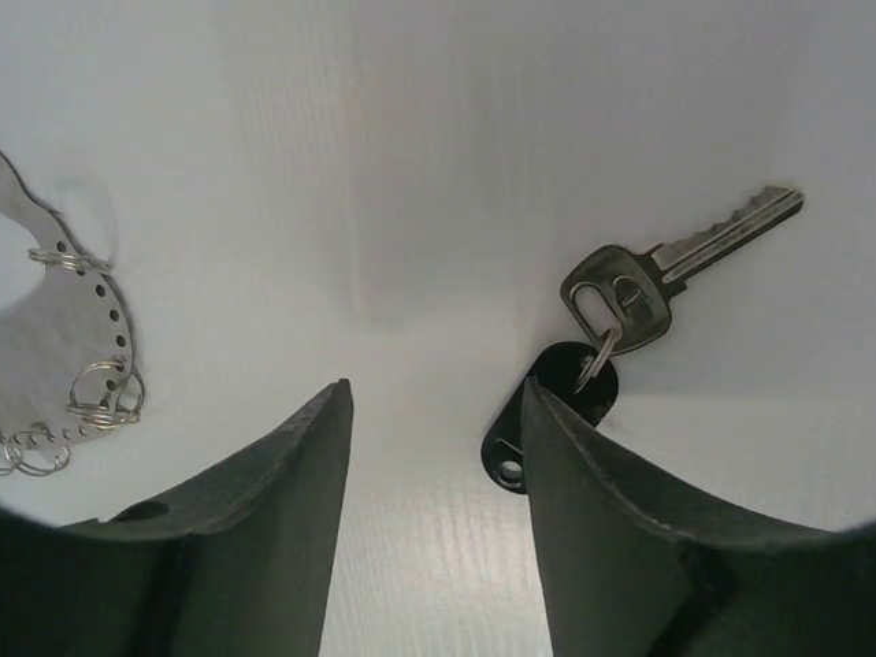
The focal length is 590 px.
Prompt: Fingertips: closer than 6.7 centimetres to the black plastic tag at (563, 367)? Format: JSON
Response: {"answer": true}

